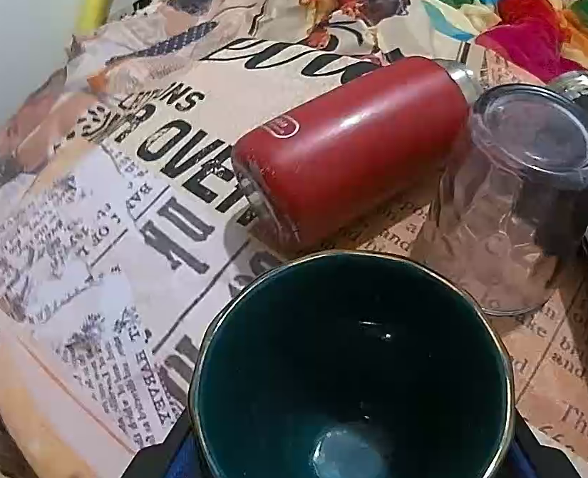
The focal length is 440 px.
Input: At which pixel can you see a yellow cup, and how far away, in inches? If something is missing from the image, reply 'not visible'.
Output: not visible
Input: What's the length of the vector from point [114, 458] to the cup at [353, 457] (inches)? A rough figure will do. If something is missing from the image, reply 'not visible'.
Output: 5 inches
